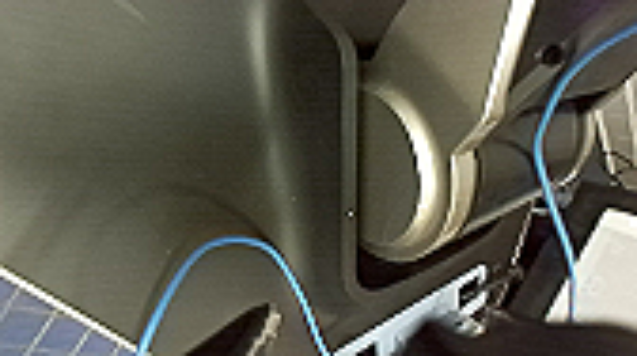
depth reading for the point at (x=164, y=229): 18.8 centimetres
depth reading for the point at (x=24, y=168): 15.1 centimetres
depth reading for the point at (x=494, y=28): 14.3 centimetres
